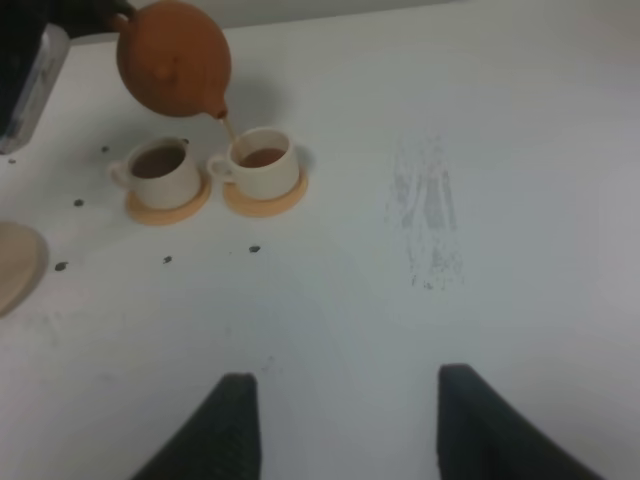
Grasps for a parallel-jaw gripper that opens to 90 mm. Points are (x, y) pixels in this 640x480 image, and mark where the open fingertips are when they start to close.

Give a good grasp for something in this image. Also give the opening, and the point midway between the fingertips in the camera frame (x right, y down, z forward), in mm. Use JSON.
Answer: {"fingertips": [[220, 196], [306, 149]], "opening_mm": 87, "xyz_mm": [-45, -61, 513]}

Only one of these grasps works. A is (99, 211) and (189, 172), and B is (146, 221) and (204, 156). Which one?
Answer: B

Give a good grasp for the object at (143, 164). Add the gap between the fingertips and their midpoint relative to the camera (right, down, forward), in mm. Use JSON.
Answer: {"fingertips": [[113, 200], [208, 163]], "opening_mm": 85, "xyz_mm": [-135, -54, 522]}

